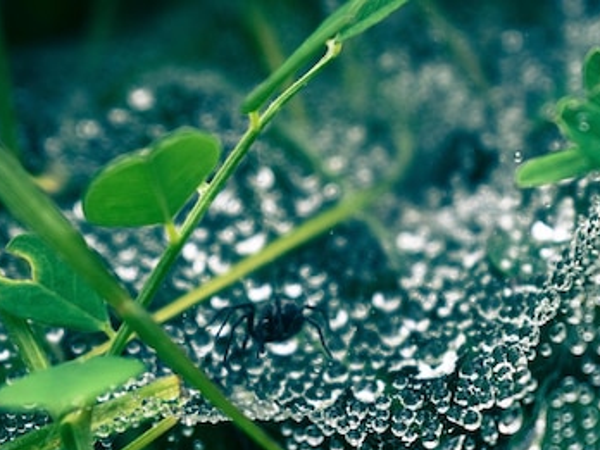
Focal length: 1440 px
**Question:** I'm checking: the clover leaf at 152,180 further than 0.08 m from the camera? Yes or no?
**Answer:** Yes.

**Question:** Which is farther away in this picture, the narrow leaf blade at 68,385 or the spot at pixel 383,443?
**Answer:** spot at pixel 383,443

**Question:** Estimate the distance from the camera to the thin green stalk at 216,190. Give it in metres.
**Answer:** 0.132

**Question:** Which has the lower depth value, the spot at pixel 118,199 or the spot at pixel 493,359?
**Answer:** spot at pixel 118,199

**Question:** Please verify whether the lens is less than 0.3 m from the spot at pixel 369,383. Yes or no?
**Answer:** Yes.

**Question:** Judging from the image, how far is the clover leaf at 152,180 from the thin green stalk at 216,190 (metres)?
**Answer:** 0.010

